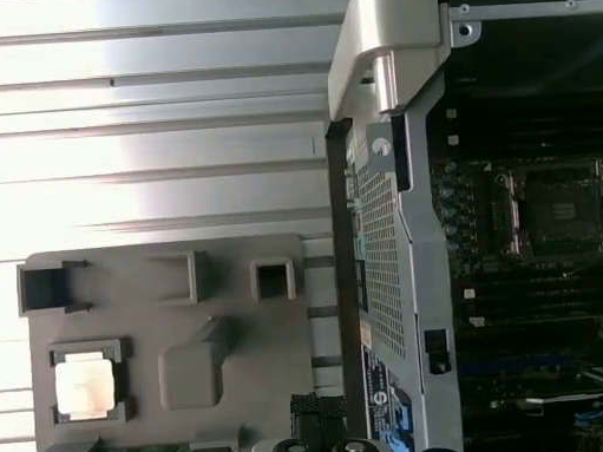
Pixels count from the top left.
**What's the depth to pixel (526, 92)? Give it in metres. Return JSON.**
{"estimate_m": 0.366}

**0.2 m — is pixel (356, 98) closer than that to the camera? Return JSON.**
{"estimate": false}

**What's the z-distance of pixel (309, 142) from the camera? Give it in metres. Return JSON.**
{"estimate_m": 0.381}

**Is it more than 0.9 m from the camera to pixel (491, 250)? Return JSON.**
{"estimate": false}

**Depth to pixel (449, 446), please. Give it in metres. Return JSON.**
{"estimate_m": 0.202}

